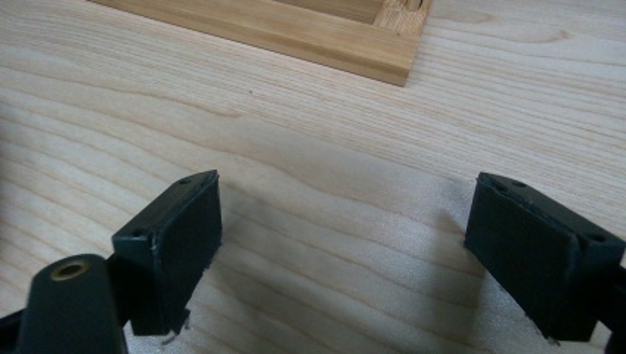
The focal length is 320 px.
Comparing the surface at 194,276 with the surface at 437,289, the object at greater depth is the surface at 437,289.
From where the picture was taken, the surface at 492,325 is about 9 centimetres away.
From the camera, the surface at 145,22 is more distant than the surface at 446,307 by 6 centimetres.
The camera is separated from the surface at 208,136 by 12 centimetres.
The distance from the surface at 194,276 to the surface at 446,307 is 7 centimetres.
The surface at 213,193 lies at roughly 9 centimetres from the camera.
